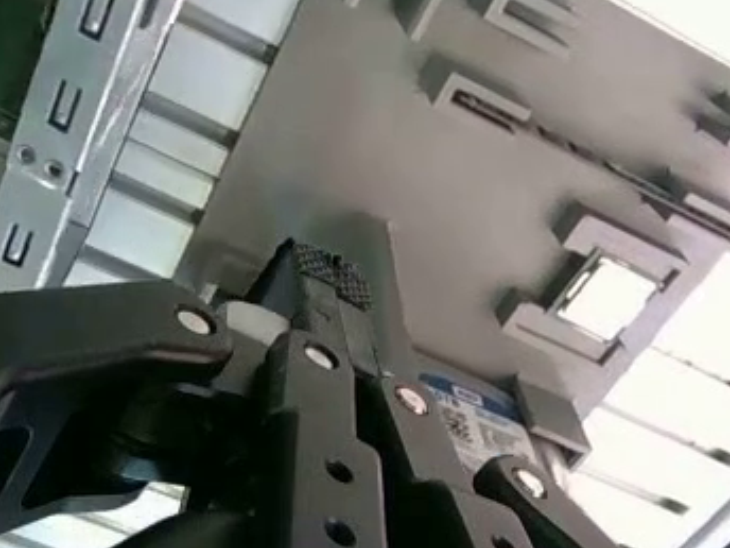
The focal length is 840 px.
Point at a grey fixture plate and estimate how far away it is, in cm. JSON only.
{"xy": [355, 128], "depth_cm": 35.2}
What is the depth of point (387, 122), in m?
0.349
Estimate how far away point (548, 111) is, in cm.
34.3
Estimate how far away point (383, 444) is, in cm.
12.1
